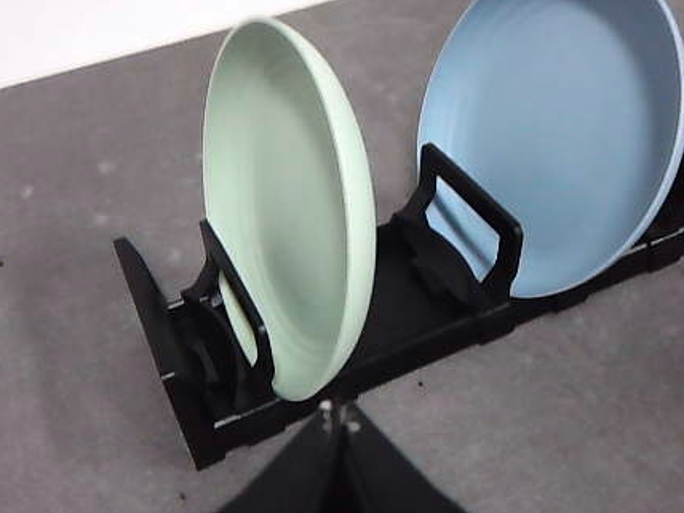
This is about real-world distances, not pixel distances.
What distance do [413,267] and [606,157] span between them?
0.138 meters

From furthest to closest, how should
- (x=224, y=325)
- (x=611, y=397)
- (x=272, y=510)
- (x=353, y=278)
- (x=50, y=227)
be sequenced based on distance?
1. (x=50, y=227)
2. (x=224, y=325)
3. (x=611, y=397)
4. (x=353, y=278)
5. (x=272, y=510)

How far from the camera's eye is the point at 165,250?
21.06 inches

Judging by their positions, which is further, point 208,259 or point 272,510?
point 208,259

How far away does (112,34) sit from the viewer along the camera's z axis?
0.754 meters

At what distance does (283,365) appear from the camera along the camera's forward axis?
400 millimetres

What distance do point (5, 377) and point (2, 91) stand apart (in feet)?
1.281

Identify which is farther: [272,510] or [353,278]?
[353,278]

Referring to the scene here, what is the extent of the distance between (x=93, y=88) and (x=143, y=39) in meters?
0.087

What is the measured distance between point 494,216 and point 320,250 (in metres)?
0.107

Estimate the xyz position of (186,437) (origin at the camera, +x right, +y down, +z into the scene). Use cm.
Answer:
(-8.3, 9.6, 38.2)

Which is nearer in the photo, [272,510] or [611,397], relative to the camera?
[272,510]

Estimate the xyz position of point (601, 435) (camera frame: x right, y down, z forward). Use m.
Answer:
(0.139, 0.096, 0.388)

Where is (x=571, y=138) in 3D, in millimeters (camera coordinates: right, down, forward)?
(140, -72, 448)

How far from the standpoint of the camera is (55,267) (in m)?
0.529

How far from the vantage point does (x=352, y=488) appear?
102 millimetres

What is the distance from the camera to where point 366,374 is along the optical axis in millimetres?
415

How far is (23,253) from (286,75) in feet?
0.908

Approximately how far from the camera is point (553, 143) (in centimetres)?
45.7

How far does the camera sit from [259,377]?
1.287 feet

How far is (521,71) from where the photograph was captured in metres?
0.472

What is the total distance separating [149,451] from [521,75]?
32.5cm

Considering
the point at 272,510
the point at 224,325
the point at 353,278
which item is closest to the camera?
the point at 272,510
